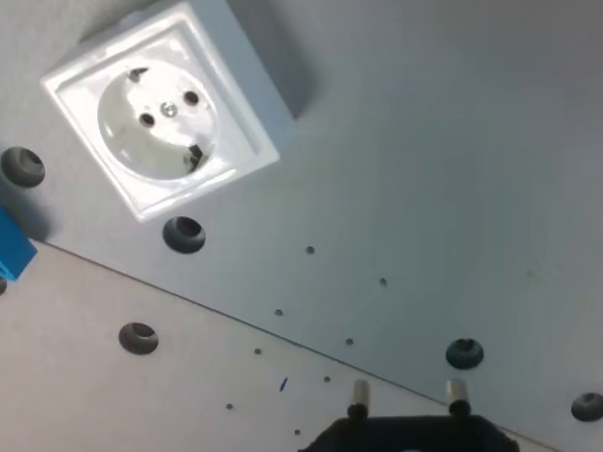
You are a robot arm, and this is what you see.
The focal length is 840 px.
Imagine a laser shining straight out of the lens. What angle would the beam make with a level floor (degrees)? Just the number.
65
